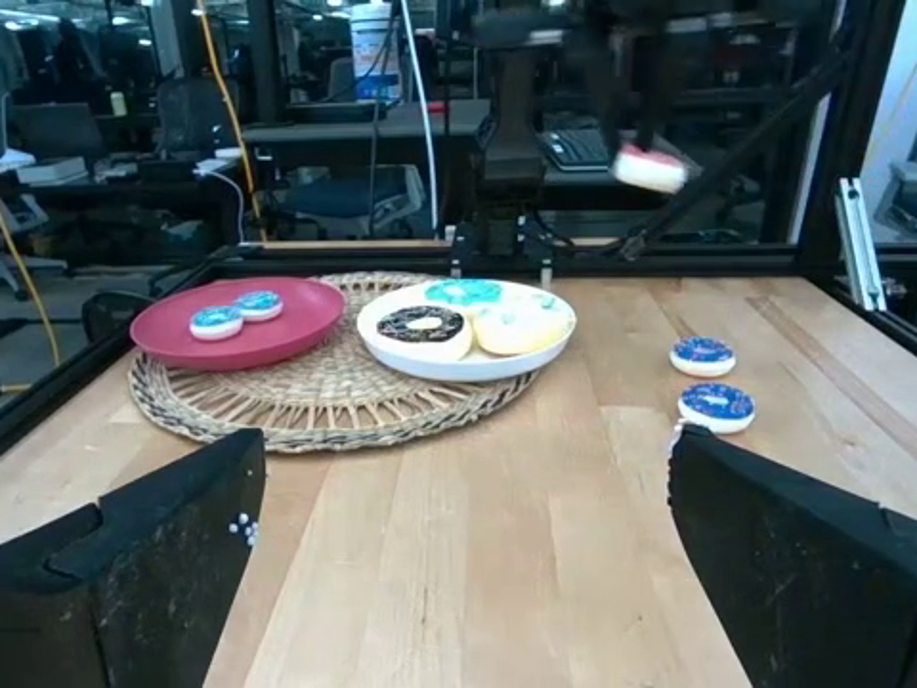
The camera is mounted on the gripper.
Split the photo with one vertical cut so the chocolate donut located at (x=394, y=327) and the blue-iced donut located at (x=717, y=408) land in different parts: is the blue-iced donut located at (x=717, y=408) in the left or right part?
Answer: right
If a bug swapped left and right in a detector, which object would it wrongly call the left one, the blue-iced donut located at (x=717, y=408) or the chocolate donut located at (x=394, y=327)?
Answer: the blue-iced donut
